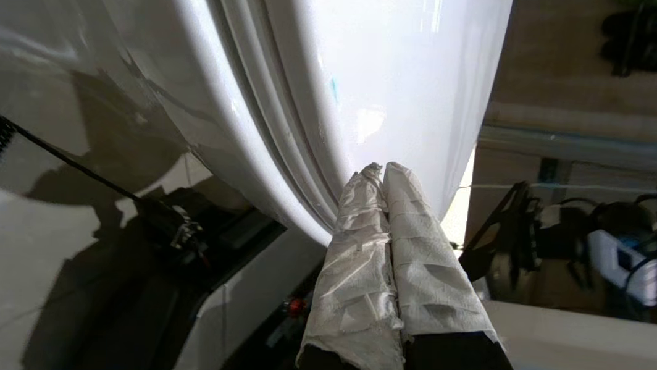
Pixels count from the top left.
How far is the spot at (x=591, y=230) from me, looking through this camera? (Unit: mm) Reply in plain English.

The spot at (x=591, y=230) has a depth from the camera of 551 mm.

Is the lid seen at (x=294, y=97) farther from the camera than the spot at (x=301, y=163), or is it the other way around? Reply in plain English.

Ranking the lid seen at (x=294, y=97) and the spot at (x=301, y=163) by depth, the farther comes out as the spot at (x=301, y=163).

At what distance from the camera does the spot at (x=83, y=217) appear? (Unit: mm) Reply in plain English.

The spot at (x=83, y=217) is at a depth of 528 mm.

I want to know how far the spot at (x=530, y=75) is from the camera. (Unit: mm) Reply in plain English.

Looking through the camera, the spot at (x=530, y=75) is about 1392 mm away.

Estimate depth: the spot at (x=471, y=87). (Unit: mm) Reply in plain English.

The scene depth at the spot at (x=471, y=87) is 316 mm.

